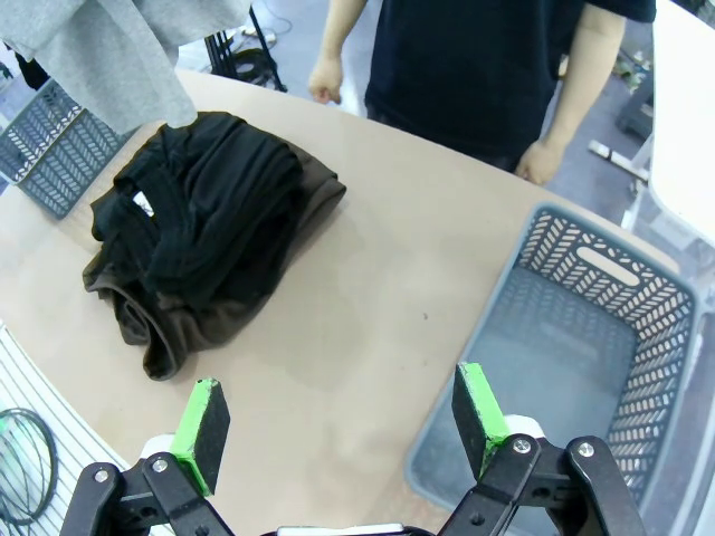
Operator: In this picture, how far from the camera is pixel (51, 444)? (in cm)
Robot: 54.3 centimeters
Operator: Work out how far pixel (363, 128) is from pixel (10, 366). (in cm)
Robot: 77.7 centimeters
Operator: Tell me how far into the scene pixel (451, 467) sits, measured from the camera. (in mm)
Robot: 399 millimeters
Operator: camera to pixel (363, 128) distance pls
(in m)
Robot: 0.599 meters
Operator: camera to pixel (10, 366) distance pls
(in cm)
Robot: 55.5 centimeters
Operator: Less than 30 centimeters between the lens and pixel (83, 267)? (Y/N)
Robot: N
